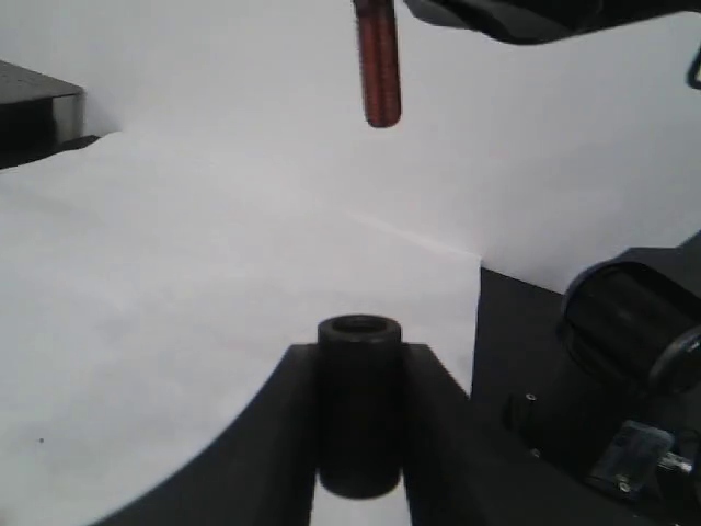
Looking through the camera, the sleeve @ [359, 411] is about 10.1 cm away.
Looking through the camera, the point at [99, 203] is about 63.9 cm away.
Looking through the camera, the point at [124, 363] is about 41.9 cm away.
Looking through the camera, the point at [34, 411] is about 36.0 cm away.
